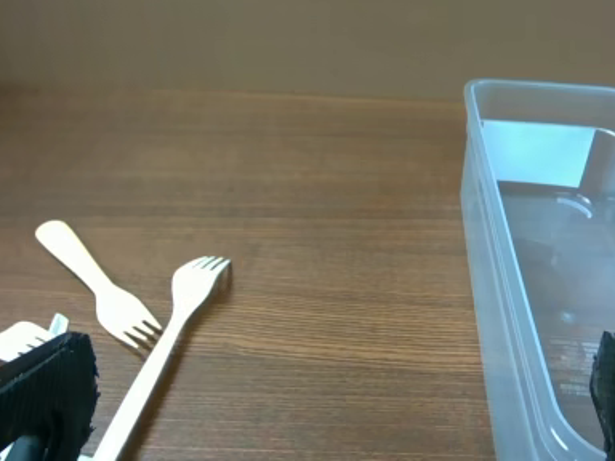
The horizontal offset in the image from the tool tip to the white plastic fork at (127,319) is 132 mm to the left.
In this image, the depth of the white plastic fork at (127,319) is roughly 312 mm.
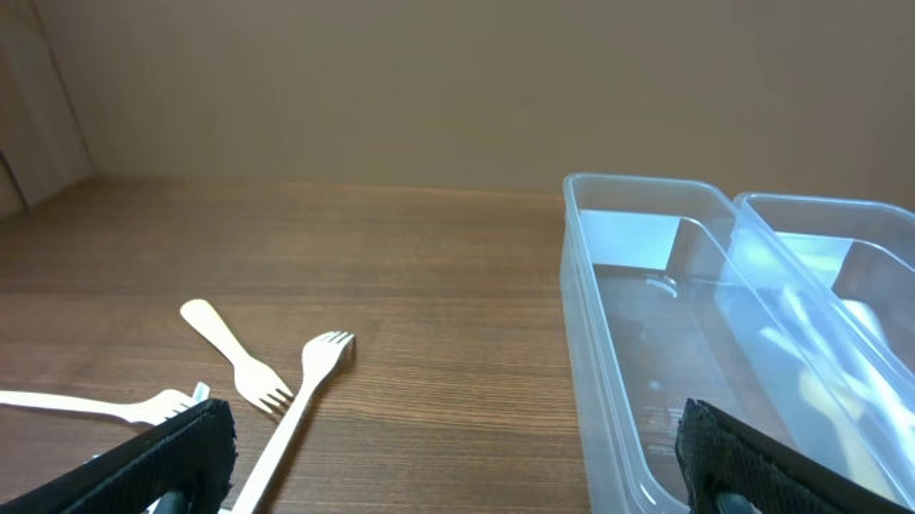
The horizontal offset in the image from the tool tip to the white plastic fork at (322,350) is 98 mm to the left.
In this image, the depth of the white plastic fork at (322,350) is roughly 333 mm.
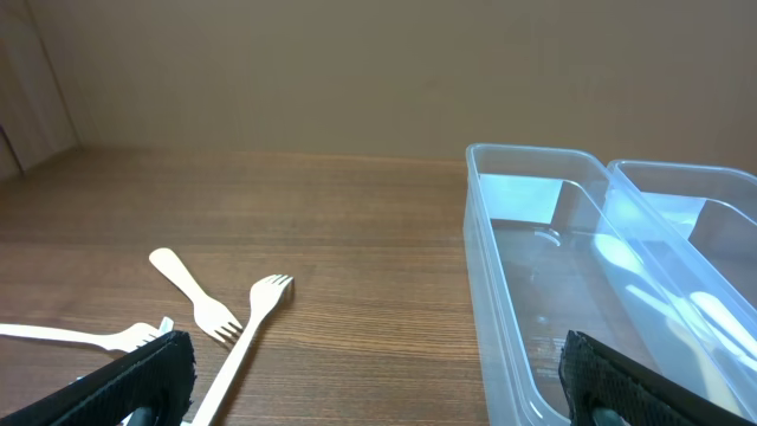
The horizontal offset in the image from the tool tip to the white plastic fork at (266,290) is 97 mm to the left.
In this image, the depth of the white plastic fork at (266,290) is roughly 330 mm.
